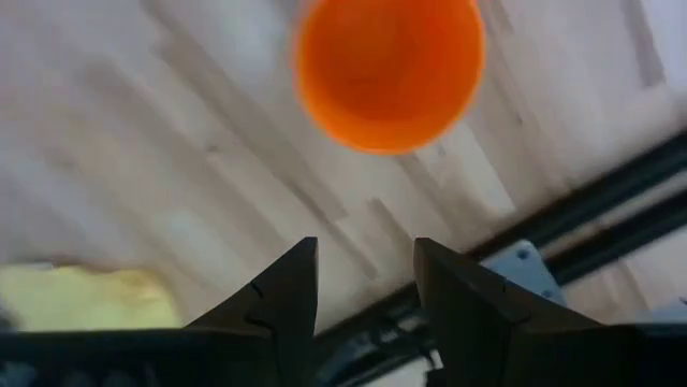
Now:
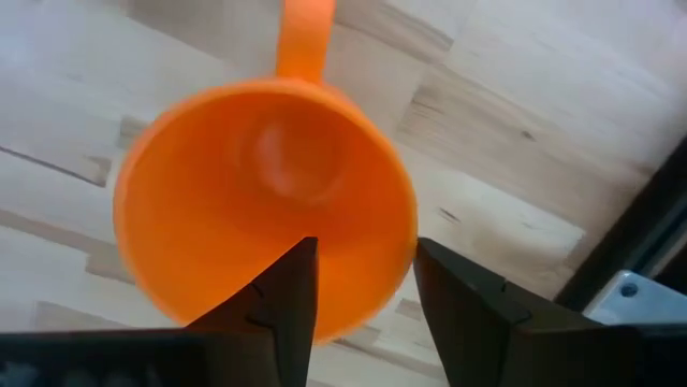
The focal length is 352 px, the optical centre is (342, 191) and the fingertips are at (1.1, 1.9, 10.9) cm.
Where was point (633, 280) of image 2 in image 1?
[530, 249]
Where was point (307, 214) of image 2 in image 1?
[357, 88]
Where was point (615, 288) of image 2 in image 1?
[514, 250]
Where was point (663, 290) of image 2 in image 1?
[541, 264]
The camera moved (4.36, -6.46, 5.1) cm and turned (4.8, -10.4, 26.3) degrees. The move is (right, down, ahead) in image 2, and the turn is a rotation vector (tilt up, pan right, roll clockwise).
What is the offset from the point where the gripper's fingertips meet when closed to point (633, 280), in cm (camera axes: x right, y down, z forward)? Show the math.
In image 1: (530, 249)
Lens distortion: small
Corrected for the turn = (530, 249) rotated by (-4.8, 10.4, -26.3) degrees = (637, 170)
Shift in y = 170 − 280 = -110 px
Pixels from centre = 170 − 191 = -21 px
Depth = (focal length × move down − pixels from centre × move ahead) / shift = (352 × (-6.46) − (-21) × 5.1) / (-110) = (-2273.92 − (-107.1)) / (-110) = -2166.82 / (-110) = 19.7 cm
Right of the camera ≈ 16.6 cm
Down from the camera ≈ 5.0 cm
From the fingertips = (right, down, depth) − fingertips = (16.6, 5.0, 19.7) − (1.1, 1.9, 10.9) = (15.5, 3.1, 8.8) cm
Between the fingers? no
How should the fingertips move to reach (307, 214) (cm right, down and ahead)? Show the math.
In image 1: (357, 88)
Lens distortion: small
Corrected for the turn = (357, 88) rotated by (-4.8, 10.4, -26.3) degrees = (378, 107)
Shift in y = 107 − 214 = -107 px
Pixels from centre = 107 − 191 = -84 px
Depth = (focal length × move down − pixels from centre × move ahead) / shift = (352 × (-6.46) − (-84) × 5.1) / (-107) = (-2273.92 − (-428.4)) / (-107) = -1845.52 / (-107) = 17.2 cm
Right of the camera = (x − centre x) × depth / focal length = (307 − 342) × 17.2 / 352 = -1.7 cm
Down from the camera = (y − centre y) × depth / focal length = (214 − 191) × 17.2 / 352 = 1.1 cm
From the fingertips = (right, down, depth) − fingertips = (-1.7, 1.1, 17.2) − (1.1, 1.9, 10.9) = (-2.8, -0.8, 6.3) cm
Between the fingers? no
